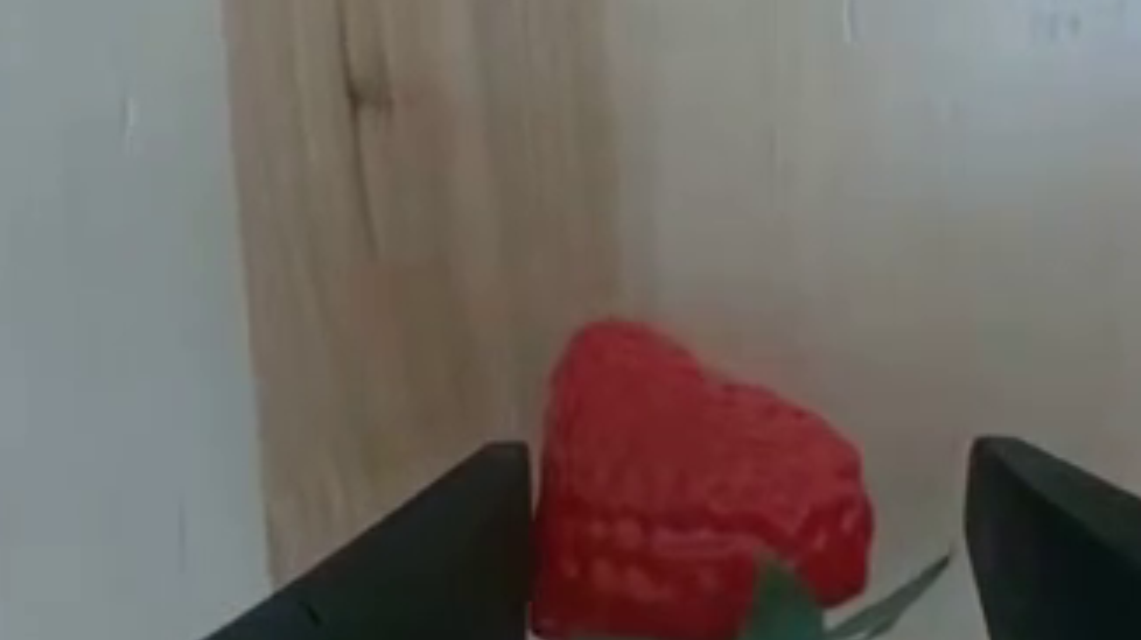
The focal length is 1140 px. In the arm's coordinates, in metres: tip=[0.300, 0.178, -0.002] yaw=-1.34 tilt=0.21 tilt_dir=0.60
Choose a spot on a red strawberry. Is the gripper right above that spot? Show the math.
Red strawberry: at (698, 473)
Spot straight below the gripper: (756, 479)
Gap right in the image ≈ -0.006 m
Gap up in the image ≈ 0.001 m
Image right, in the arm's axes = (cos(yaw), sin(yaw)) = (cos(-1.34), sin(-1.34)) = (0.229, -0.973)
Image up, in the arm's axes = (-sin(yaw), cos(yaw)) = (0.973, 0.229)
Move = gap right * image right + gap up * image up = -0.006 * (0.229, -0.973) + 0.001 * (0.973, 0.229) = (0.000, 0.006) m
Target = tip + move = (0.300, 0.178) + (0.000, 0.006) = (0.300, 0.184) m
Distance to move = sqrt(0.000^2 + 0.006^2) = 0.006 m
Lined up (within 0.02 m)? 0.006 < 0.02, so yes
